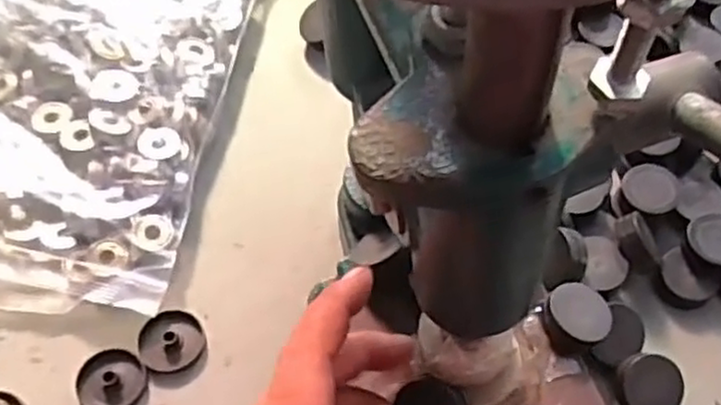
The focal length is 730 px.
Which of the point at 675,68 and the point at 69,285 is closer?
the point at 675,68

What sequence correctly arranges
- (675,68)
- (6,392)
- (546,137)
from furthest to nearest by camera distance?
1. (6,392)
2. (675,68)
3. (546,137)

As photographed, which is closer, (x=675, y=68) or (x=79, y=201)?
(x=675, y=68)

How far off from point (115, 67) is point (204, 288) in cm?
14.0

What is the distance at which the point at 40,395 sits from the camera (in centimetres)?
37.7

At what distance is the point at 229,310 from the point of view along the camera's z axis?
0.40m

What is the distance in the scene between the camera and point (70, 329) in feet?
1.30

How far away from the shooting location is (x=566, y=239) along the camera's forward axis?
0.36m

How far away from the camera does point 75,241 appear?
409 mm

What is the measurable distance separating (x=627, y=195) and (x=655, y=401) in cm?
11.7

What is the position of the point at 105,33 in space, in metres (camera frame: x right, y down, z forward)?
(-0.146, -0.097, 0.454)

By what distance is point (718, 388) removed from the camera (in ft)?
1.17

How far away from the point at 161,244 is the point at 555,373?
218mm

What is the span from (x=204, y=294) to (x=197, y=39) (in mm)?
160

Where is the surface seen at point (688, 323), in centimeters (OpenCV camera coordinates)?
(18.0, 6.6, 37.8)

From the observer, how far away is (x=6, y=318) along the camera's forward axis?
0.40 meters

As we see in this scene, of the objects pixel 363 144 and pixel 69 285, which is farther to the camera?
pixel 69 285

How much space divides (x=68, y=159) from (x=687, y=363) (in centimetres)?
35.5

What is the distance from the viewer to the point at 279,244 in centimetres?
41.6

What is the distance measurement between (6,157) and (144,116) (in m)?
0.07

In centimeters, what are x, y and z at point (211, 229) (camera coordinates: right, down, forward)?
(-8.3, 1.6, 42.7)

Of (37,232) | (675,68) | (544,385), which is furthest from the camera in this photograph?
(37,232)

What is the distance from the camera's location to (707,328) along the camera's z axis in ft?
1.23
